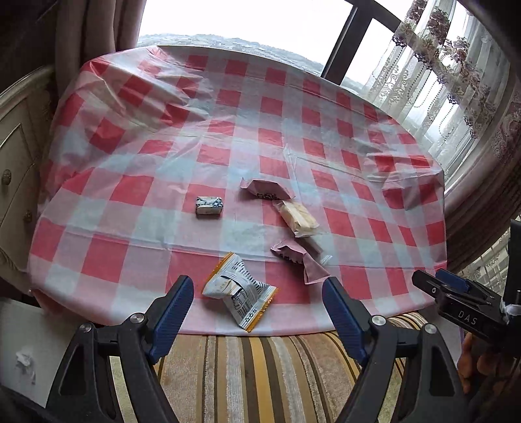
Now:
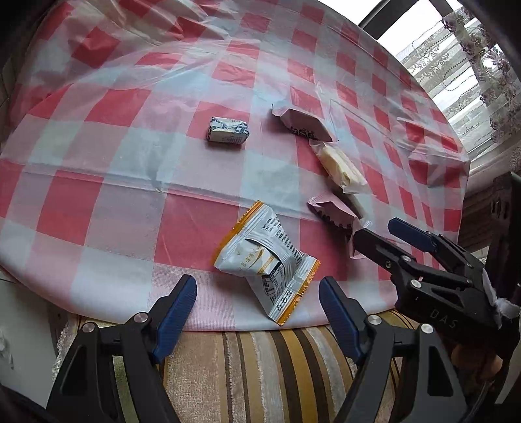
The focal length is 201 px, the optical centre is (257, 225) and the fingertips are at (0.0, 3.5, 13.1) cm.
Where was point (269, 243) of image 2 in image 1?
[234, 277]
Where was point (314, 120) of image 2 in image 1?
[274, 185]
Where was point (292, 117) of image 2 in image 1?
[256, 186]
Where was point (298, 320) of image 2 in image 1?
[263, 330]
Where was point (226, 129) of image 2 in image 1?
[207, 205]
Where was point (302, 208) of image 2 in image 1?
[267, 253]
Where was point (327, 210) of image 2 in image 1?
[286, 252]
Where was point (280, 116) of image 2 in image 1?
[247, 188]
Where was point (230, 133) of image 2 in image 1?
[210, 207]
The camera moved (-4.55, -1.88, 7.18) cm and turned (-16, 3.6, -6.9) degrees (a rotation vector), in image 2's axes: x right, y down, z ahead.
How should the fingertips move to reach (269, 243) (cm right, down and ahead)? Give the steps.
In image 1: (234, 277)
Lens distortion: small
Without the rotation = (234, 277) rotated by (16, -3.6, 6.9) degrees = (219, 216)
Disparity in x = 219 - 269 = -50 px
Pixels from centre = 219 - 257 = -38 px
Depth = (focal length * move right - pixels from centre * move ahead) / disparity = (201 * (-4.55) - (-38) * 7.18) / (-50) = (-914.55 - (-272.84)) / (-50) = -641.71 / (-50) = 12.8 cm
Right of the camera = (x - centre x) * depth / focal length = (269 - 257) * 12.8 / 201 = 0.8 cm
Down from the camera = (y - centre y) * depth / focal length = (243 - 225) * 12.8 / 201 = 1.1 cm
From the fingertips = (right, down, depth) - fingertips = (0.8, 1.1, 12.8) - (0.0, 3.5, 13.1) = (0.8, -2.4, -0.3) cm
Would closing now pinch that exact spot? no
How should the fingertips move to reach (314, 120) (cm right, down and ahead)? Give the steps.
In image 1: (274, 185)
Lens distortion: too large to triangulate
Estimated depth ~ 19.9 cm
Right of the camera ~ 6.5 cm
Down from the camera ~ -11.8 cm
From the fingertips = (right, down, depth) - fingertips = (6.5, -11.8, 19.9) - (0.0, 3.5, 13.1) = (6.5, -15.3, 6.8) cm
Would closing now pinch that exact spot? no
